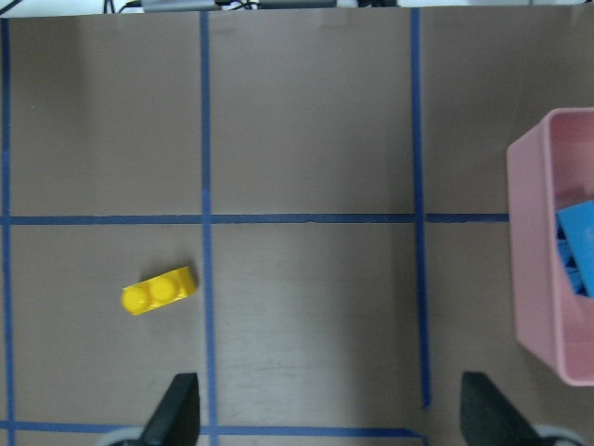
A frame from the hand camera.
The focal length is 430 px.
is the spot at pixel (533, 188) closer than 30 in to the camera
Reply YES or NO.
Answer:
YES
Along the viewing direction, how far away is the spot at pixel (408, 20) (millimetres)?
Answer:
Around 488 mm
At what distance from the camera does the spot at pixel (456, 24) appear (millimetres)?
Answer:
Around 485 mm
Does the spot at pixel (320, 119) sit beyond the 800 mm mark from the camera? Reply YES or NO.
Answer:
NO
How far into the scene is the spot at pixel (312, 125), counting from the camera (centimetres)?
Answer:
Around 49.0 cm
